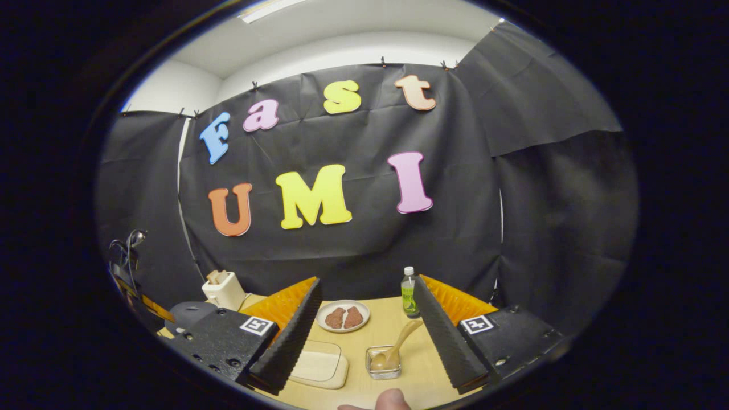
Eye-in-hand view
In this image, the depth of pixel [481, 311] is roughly 7.6 cm.
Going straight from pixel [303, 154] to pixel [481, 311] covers 91.9 cm.
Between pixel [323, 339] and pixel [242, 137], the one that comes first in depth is pixel [323, 339].
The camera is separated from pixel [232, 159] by 79.1 cm.
